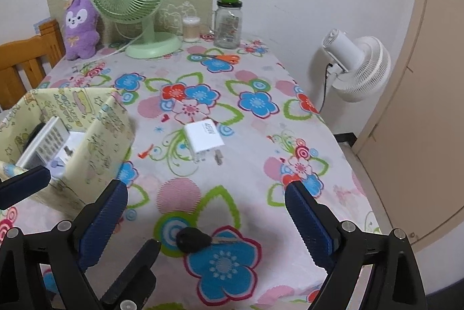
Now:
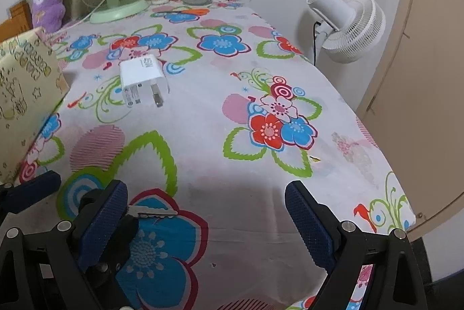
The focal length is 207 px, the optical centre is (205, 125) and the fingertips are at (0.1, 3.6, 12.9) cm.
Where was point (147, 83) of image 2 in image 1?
[213, 149]
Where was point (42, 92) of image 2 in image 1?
[119, 146]
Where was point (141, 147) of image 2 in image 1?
[214, 198]
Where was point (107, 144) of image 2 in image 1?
[186, 194]
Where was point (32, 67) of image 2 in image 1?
[113, 127]
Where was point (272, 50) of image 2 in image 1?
[295, 111]
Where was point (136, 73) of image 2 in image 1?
[202, 138]
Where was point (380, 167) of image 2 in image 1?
[363, 209]
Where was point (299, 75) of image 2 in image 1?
[315, 136]
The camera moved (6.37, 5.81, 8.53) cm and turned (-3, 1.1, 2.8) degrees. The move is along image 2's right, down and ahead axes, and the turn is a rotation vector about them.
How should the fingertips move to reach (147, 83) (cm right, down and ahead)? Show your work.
In image 1: (213, 149)
Lens distortion: small
With the camera's turn undone = (213, 149) rotated by (3, -1.1, -2.8) degrees = (210, 138)
Disparity in x = 210 - 147 = 63 px
Pixels from centre = 210 - 205 = 5 px
Depth = (focal length × move right - pixels from centre × move ahead) / disparity = (207 × 6.37 - 5 × 8.53) / 63 = (1318.59 - 42.65) / 63 = 1275.94 / 63 = 20.3 cm
Right of the camera ≈ -6.0 cm
Down from the camera ≈ -4.3 cm
From the fingertips = (right, down, depth) - fingertips = (-6.0, -4.3, 20.3) - (0.1, 3.6, 12.9) = (-6.1, -7.9, 7.4) cm
Between the fingers? no
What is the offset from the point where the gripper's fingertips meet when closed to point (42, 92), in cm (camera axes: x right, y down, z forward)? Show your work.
In image 1: (119, 146)
Lens distortion: too large to triangulate
Depth by eye ≈ 17.8 cm
Right of the camera ≈ -18.4 cm
Down from the camera ≈ -3.7 cm
From the fingertips = (right, down, depth) - fingertips = (-18.4, -3.7, 17.8) - (0.1, 3.6, 12.9) = (-18.5, -7.3, 4.9) cm
Between the fingers? no
